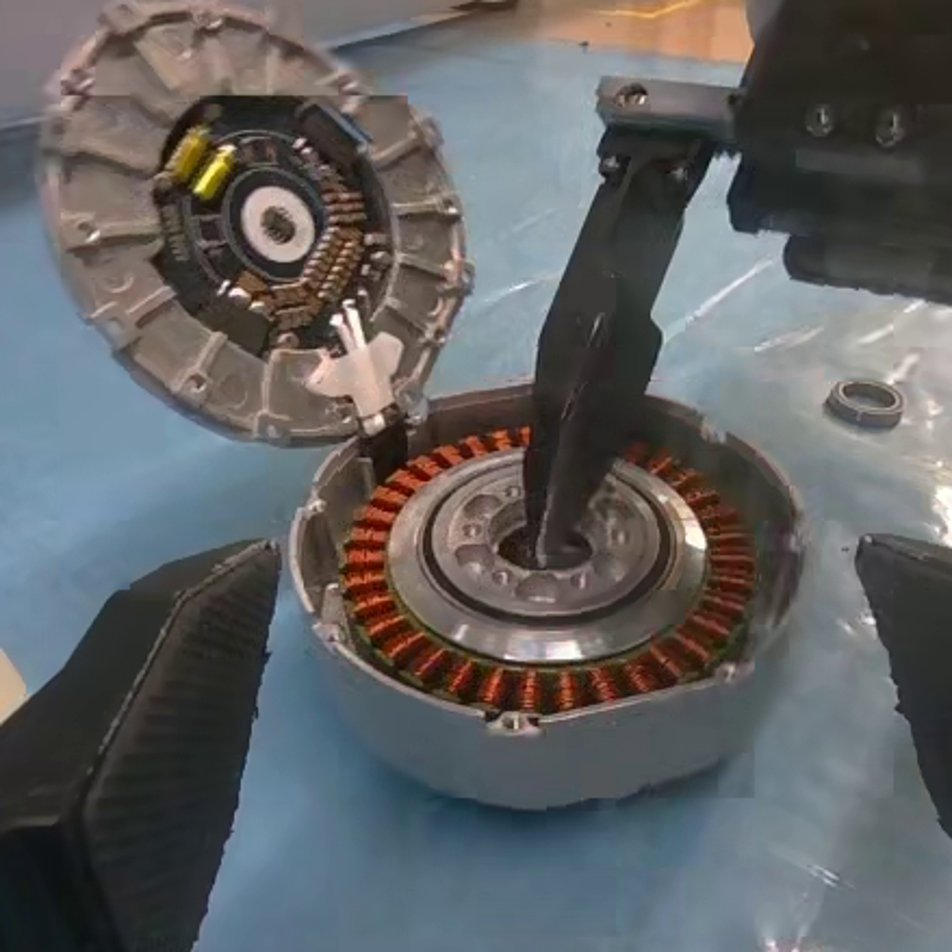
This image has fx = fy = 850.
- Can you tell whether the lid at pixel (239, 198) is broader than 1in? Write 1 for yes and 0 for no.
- 1
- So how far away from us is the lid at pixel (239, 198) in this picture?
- about 0.170m
